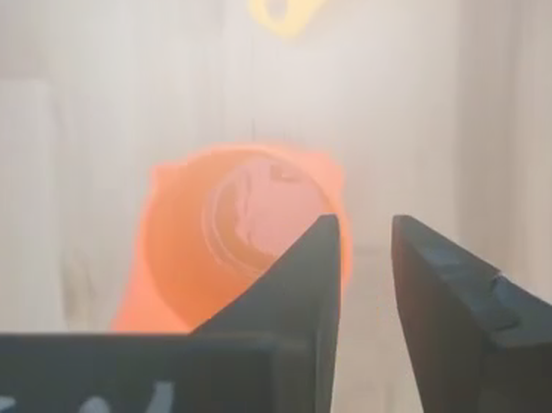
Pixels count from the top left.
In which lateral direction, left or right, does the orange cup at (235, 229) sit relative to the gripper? Left
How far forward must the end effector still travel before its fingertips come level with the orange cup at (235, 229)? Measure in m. 0.113 m
